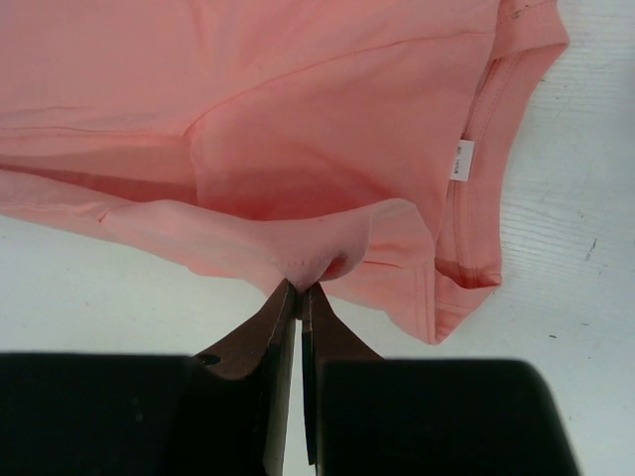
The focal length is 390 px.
How far away from the viewer does the spot at pixel (40, 102) sit?
a. 19.3 cm b. 34.6 cm
b. 34.6 cm
Need depth of the spot at pixel (100, 239) from the camera.
a. 23.9 cm b. 39.1 cm c. 9.0 cm d. 14.7 cm
b. 39.1 cm
The spot at pixel (571, 437) — depth?
a. 30.0 cm b. 60.0 cm
a. 30.0 cm
Say the depth of the spot at pixel (436, 303).
a. 19.2 cm b. 27.5 cm
b. 27.5 cm
More than 10 cm between the camera and the spot at pixel (187, 64)?
a. No b. Yes
b. Yes
For this image, determine the depth of the spot at pixel (593, 111).
a. 13.1 cm b. 21.4 cm c. 8.0 cm
b. 21.4 cm
What's the straight distance from the spot at pixel (187, 64) over to the spot at pixel (40, 102)?
a. 29.7 cm b. 9.3 cm c. 16.6 cm
c. 16.6 cm
